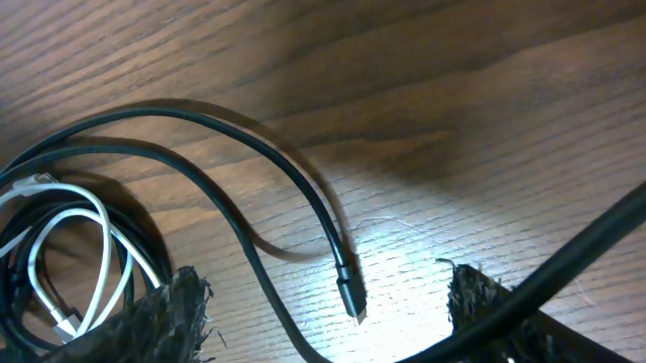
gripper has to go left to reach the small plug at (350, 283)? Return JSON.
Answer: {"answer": false}
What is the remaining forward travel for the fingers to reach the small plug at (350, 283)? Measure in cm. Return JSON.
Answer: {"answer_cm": 3.9}
